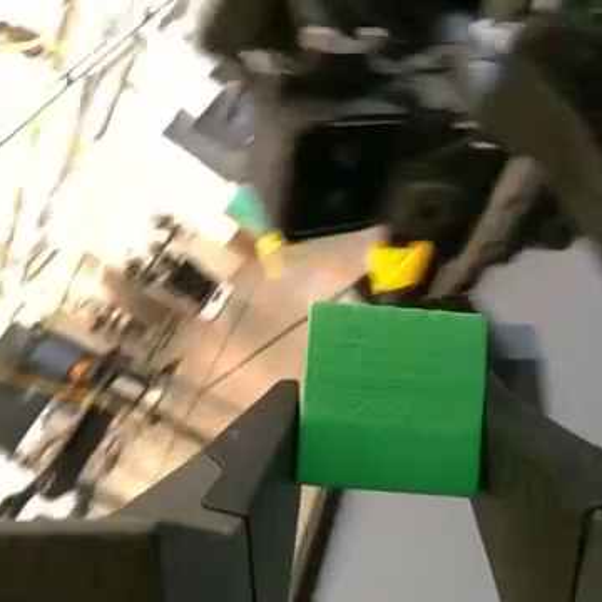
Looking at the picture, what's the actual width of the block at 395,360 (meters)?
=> roughly 0.029 m
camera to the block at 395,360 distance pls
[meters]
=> Estimated at 0.088 m.
